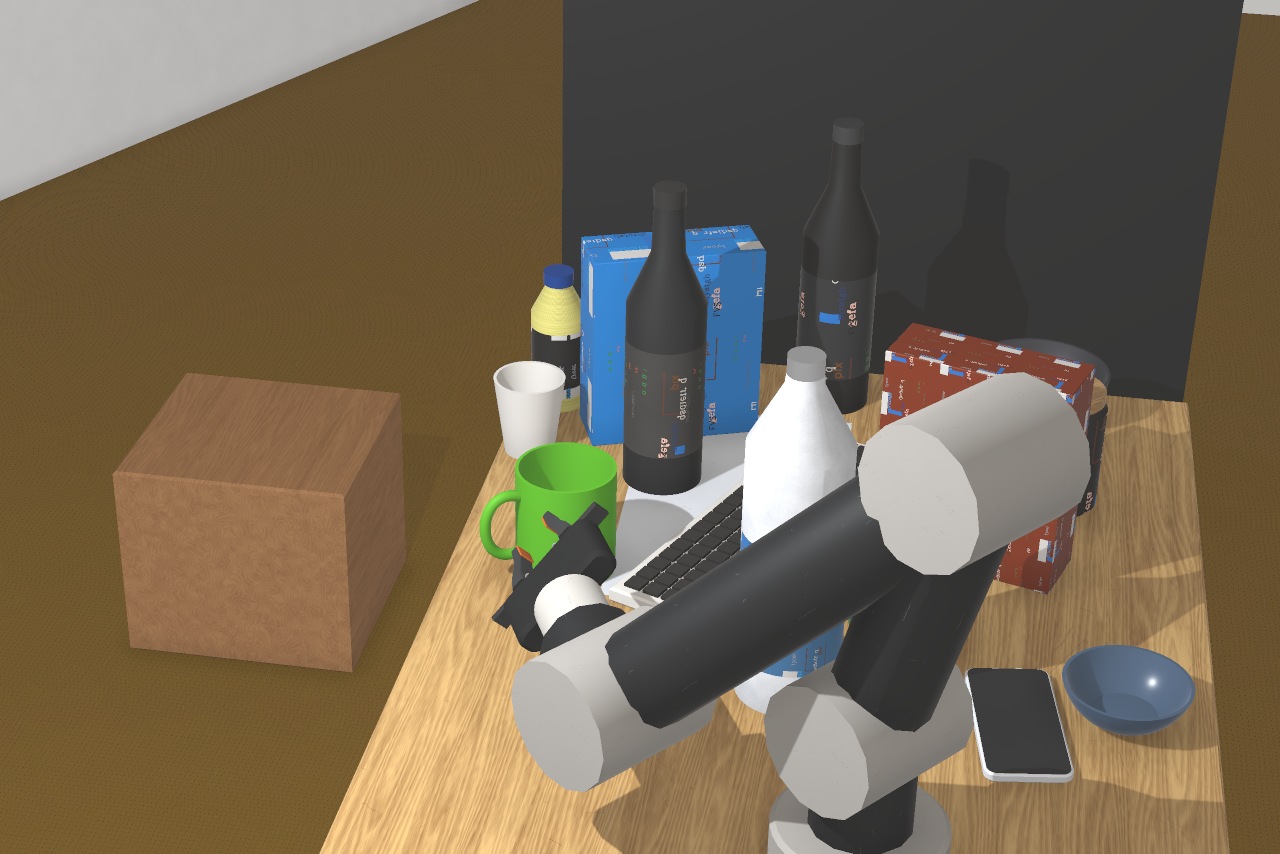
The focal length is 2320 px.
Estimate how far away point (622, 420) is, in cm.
227.7
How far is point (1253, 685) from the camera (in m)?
3.55
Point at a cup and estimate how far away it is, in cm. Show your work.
Position in the image: (528, 404)
Edges: (499, 413), (561, 403)
Apparent span = √((561 − 499)² + (413 − 403)²) = 63 px
Physical span ≈ 6.1 cm
Distance from the camera = focal length × physical span ÷ apparent span = 2320 × 6.1 ÷ 63 = 224.6 cm
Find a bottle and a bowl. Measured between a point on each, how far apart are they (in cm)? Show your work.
Bottle: pixel (841, 273), depth ≈ 227.4 cm
Bowl: pixel (1127, 688), depth ≈ 192.9 cm
Difference in the image plane ≈ 42.3 cm
Depth difference = 227.4 − 192.9 = 34.5 cm
Distance = √(difference in the image plane² + depth difference²) = √(42.3² + 34.5²) = 54.6 cm
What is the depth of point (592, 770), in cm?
166.7
